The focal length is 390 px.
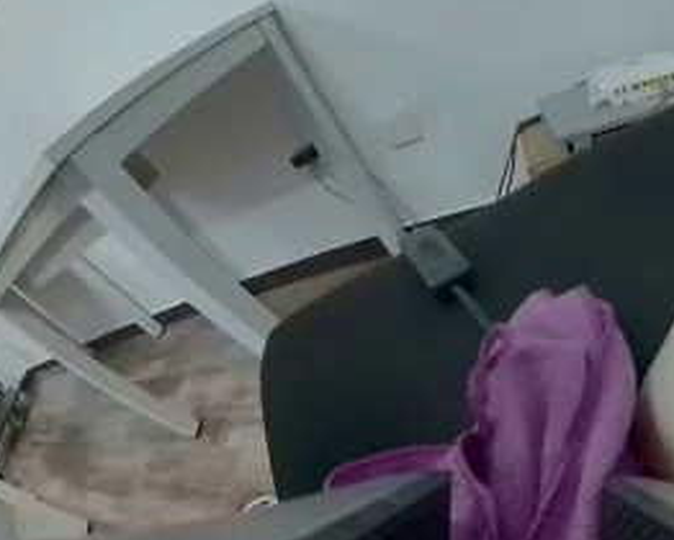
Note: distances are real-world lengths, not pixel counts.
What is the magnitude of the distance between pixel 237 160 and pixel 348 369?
1000 mm

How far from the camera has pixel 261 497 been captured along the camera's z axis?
96.2cm

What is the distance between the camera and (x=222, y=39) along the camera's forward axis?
670 mm

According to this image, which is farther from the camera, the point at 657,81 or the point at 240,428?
the point at 240,428

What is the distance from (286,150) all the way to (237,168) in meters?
0.17

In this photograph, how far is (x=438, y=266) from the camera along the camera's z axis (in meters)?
0.21

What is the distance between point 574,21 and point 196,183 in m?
1.08

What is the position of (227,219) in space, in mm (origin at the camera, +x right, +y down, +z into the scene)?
(-345, -154, 1312)

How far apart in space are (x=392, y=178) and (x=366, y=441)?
0.89 metres

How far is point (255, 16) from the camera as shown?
74.0cm

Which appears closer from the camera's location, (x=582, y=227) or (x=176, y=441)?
(x=582, y=227)

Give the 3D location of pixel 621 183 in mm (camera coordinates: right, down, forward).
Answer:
(169, -58, 192)

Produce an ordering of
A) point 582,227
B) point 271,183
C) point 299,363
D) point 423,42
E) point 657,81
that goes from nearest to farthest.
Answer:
1. point 582,227
2. point 299,363
3. point 657,81
4. point 423,42
5. point 271,183

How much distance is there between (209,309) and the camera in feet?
2.02

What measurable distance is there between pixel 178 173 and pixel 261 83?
43.4 centimetres

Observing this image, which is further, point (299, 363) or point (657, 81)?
point (657, 81)

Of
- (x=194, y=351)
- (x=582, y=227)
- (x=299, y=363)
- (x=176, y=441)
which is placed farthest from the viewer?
(x=194, y=351)

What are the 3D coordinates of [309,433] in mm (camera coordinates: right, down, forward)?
(-19, 89, 219)

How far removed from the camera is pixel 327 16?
76.9 cm

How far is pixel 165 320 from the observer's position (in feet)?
6.36

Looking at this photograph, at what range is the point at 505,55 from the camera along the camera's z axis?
2.254 feet

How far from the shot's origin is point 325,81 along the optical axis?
2.873ft

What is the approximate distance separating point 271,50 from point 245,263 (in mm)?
787
